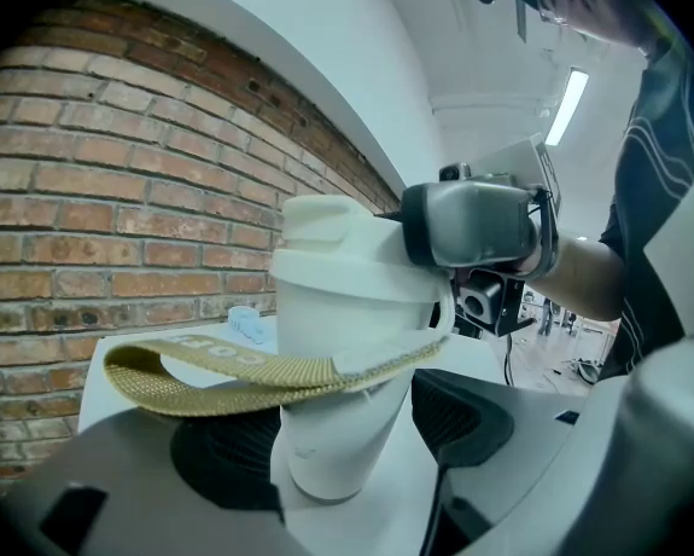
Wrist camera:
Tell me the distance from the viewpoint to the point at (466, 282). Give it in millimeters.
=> Roughly 128 mm.
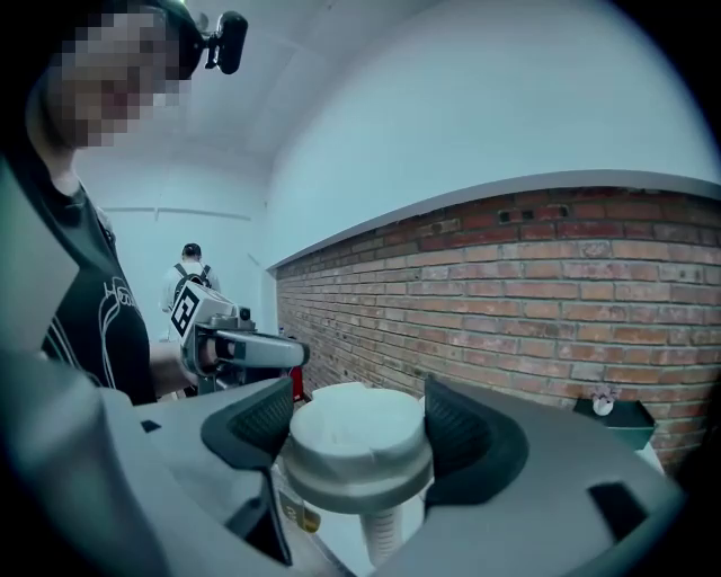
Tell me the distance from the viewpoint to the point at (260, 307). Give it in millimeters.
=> Roughly 1983 mm.
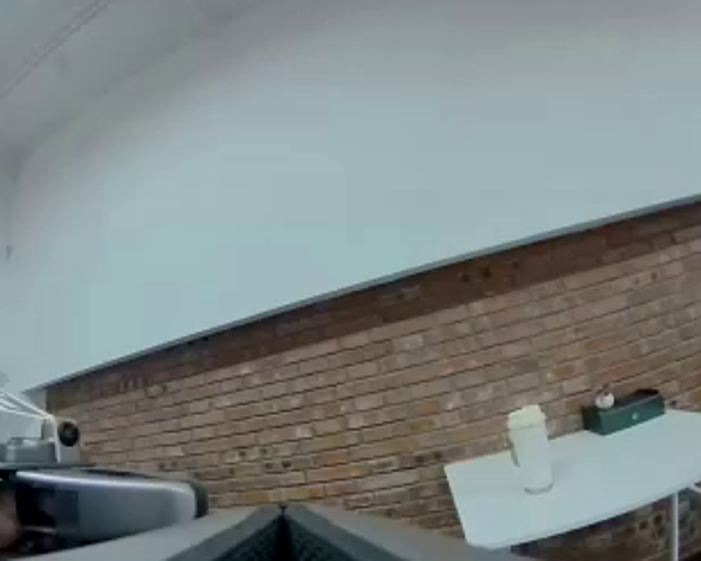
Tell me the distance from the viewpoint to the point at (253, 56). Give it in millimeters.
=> Roughly 1515 mm.
